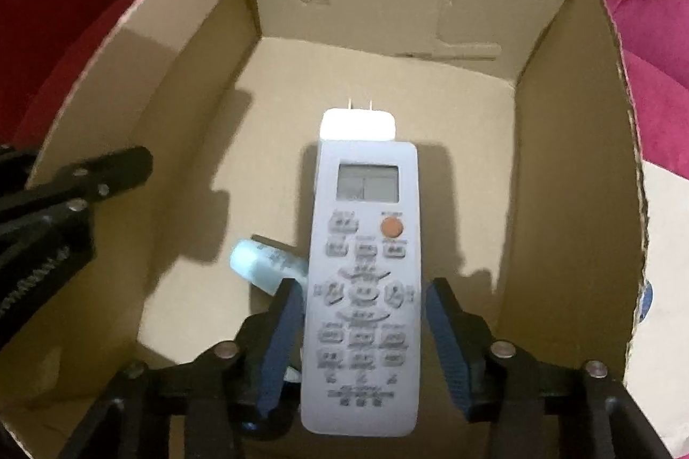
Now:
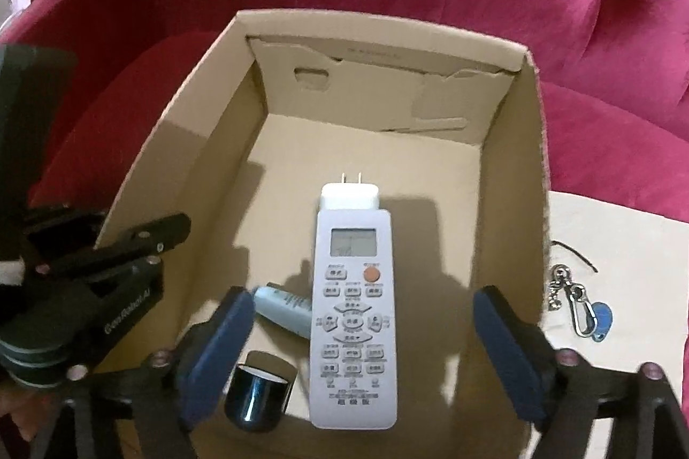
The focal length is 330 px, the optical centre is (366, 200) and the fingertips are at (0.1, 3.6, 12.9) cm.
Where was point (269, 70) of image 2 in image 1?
out of view
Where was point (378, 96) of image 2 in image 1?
[396, 12]
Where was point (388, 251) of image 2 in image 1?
[413, 196]
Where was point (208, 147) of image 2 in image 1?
[180, 63]
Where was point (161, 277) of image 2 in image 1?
[89, 229]
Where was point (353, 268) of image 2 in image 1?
[367, 217]
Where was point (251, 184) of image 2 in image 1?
[235, 115]
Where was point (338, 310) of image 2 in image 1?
[344, 275]
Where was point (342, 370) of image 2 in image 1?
[347, 360]
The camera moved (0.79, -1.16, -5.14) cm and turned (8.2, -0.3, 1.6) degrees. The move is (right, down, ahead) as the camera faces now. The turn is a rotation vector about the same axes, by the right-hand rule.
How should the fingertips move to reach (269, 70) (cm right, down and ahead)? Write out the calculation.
In image 1: out of view, so can't triangulate
Estimated depth ≈ 25.6 cm
Right of the camera ≈ -8.3 cm
Down from the camera ≈ -11.1 cm
Offset = (right, down, depth) − fingertips = (-8.3, -11.1, 25.6) − (0.1, 3.6, 12.9) = (-8.4, -14.7, 12.7) cm
Is that point where the fingertips would close? no
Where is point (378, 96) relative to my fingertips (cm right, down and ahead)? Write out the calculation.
In image 1: (396, 12)
Lens distortion: too large to triangulate
Estimated depth ≈ 25.8 cm
Right of the camera ≈ 0.9 cm
Down from the camera ≈ -8.5 cm
Offset = (right, down, depth) − fingertips = (0.9, -8.5, 25.8) − (0.1, 3.6, 12.9) = (0.8, -12.1, 12.9) cm
Is that point where the fingertips would close? no
